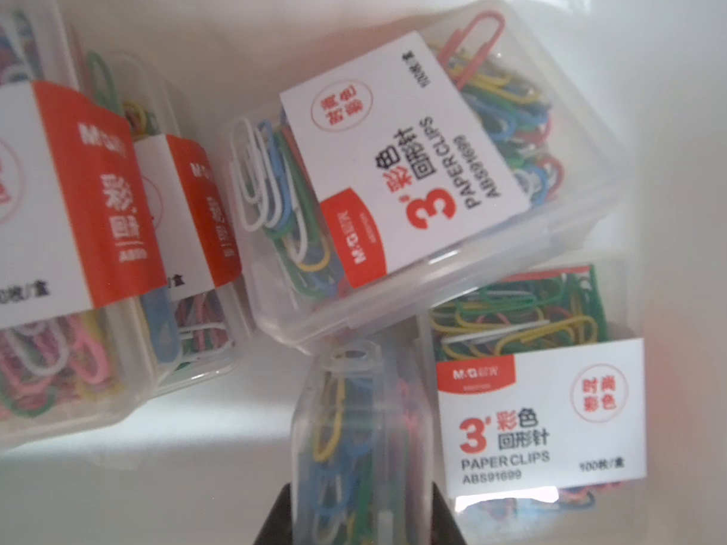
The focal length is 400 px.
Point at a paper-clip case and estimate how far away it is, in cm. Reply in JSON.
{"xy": [334, 507], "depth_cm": 6.5}
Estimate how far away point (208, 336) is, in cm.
9.2
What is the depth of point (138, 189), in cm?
7.5
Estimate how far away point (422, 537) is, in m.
0.07
